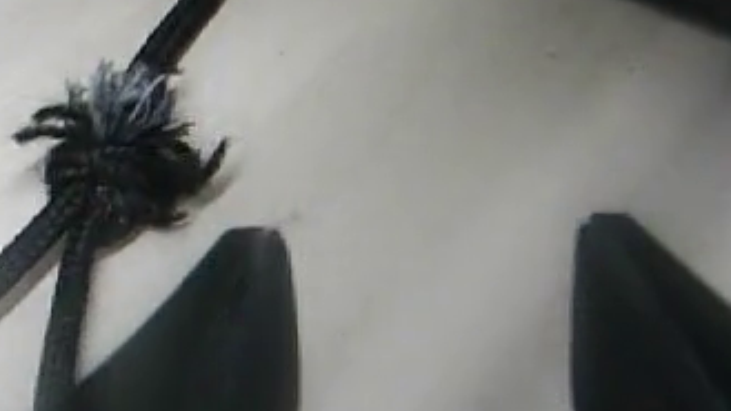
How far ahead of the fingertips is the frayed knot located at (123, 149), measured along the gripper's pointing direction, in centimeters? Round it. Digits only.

11

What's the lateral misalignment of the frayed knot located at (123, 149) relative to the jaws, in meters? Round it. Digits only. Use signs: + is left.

0.07

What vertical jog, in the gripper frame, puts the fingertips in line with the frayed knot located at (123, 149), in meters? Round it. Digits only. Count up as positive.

-0.03

